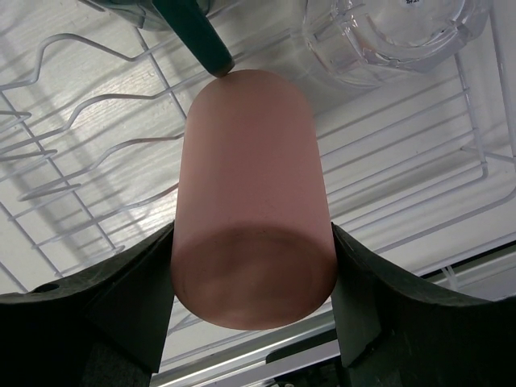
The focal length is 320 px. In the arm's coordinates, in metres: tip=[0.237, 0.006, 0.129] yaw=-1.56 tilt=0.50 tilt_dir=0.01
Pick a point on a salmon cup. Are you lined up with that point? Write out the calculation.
Salmon cup: pixel (251, 202)
Going straight down, the gripper lands at: (253, 231)
Error right in the image ~ 0.001 m
Error up in the image ~ 0.029 m
Image right, in the arm's axes = (cos(yaw), sin(yaw)) = (cos(-1.56), sin(-1.56)) = (0.011, -1.000)
Image up, in the arm's axes = (-sin(yaw), cos(yaw)) = (1.000, 0.011)
Move = error right * image right + error up * image up = 0.001 * (0.011, -1.000) + 0.029 * (1.000, 0.011) = (0.029, -0.001) m
Goal = tip + move = (0.237, 0.006) + (0.029, -0.001) = (0.266, 0.005) m
Distance to move = sqrt(0.029**2 + (-0.001)**2) = 0.029 m
Lined up (within 0.02 m)? 0.029 >= 0.02, so no
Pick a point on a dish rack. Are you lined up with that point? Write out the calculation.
Dish rack: pixel (73, 106)
Going straight down, the gripper lands at: (253, 231)
Error right in the image ~ -0.145 m
Error up in the image ~ 0.045 m
Image right, in the arm's axes = (cos(yaw), sin(yaw)) = (cos(-1.56), sin(-1.56)) = (0.011, -1.000)
Image up, in the arm's axes = (-sin(yaw), cos(yaw)) = (1.000, 0.011)
Move = error right * image right + error up * image up = -0.145 * (0.011, -1.000) + 0.045 * (1.000, 0.011) = (0.043, 0.145) m
Goal = tip + move = (0.237, 0.006) + (0.043, 0.145) = (0.280, 0.151) m
Distance to move = sqrt(0.043**2 + 0.145**2) = 0.151 m
Lined up (within 0.02 m)? 0.151 >= 0.02, so no
